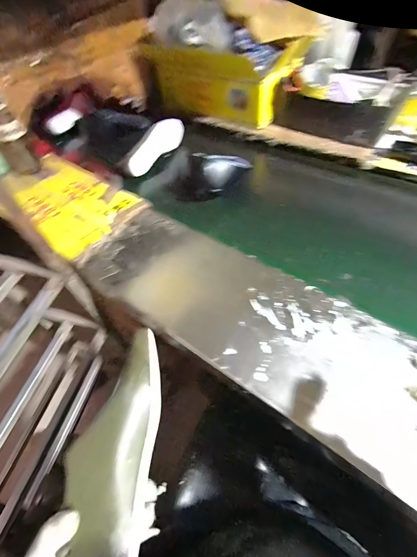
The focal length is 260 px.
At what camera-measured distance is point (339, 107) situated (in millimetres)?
717

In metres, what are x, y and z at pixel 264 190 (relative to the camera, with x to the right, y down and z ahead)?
(0.173, -0.271, 0.793)

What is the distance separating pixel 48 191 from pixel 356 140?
86.2 cm

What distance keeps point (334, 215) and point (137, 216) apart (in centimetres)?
54.5

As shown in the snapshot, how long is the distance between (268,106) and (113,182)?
517 mm

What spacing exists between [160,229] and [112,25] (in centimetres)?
71.3

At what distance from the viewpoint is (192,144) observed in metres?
0.862

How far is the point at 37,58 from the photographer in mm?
667

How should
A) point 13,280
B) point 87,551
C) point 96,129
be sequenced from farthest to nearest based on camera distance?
point 96,129
point 13,280
point 87,551

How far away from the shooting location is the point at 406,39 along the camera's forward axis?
148.5cm

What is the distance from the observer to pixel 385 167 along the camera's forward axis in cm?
68.0

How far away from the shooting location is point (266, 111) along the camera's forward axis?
787 millimetres

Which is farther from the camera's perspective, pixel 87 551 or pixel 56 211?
pixel 56 211

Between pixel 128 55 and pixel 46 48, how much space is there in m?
0.296

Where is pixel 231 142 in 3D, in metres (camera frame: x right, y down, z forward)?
(0.073, -0.438, 0.830)

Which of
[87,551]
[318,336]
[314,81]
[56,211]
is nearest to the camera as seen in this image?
[87,551]

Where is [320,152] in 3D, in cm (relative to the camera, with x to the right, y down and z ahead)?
(32.8, -37.0, 75.6)

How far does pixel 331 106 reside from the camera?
72.3 cm

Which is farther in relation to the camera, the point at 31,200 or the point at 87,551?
the point at 31,200

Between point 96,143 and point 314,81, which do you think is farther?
point 96,143

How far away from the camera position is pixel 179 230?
58.0 cm

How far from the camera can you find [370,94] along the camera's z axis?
2.499ft

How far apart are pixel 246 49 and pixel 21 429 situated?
1.194 metres
